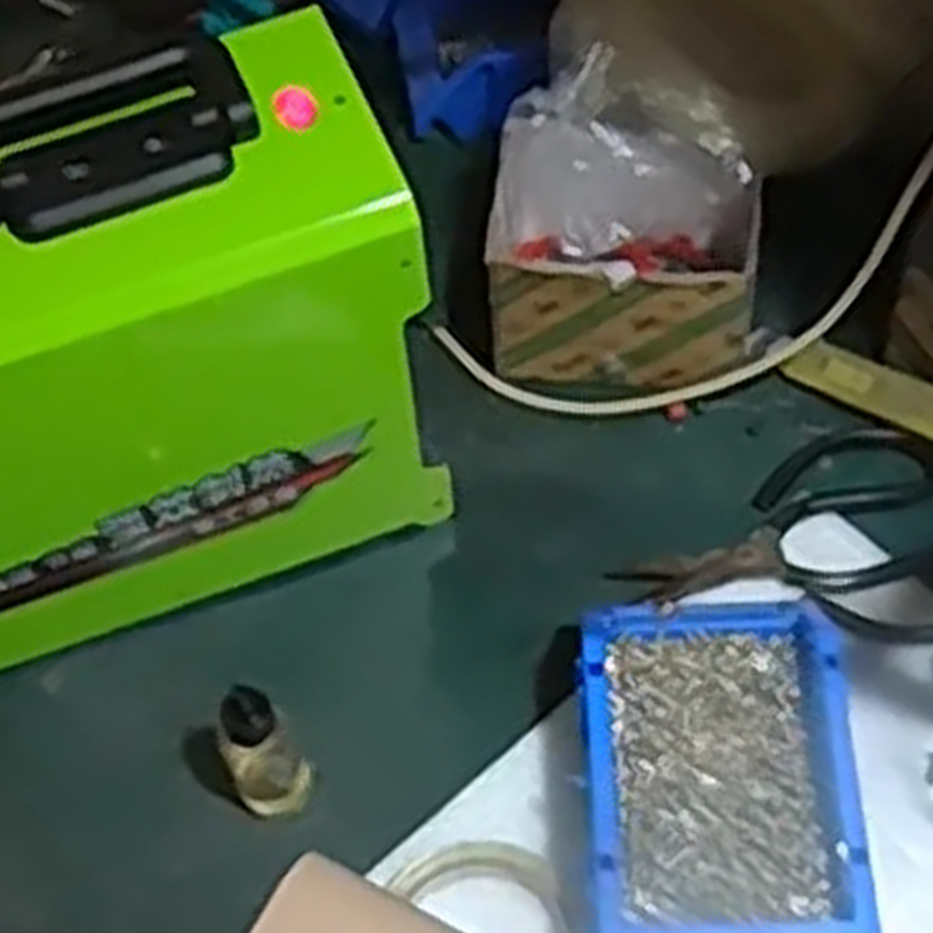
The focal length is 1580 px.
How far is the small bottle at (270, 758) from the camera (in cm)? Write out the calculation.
Opposite edges: (227, 690), (298, 811)
Actual span ~ 6.5 cm
Span in pixels = sqrt((298 - 227)**2 + (811 - 690)**2) = 140 px
Distance = focal length * actual span / span in pixels = 1580 * 6.5 / 140 = 73.4 cm
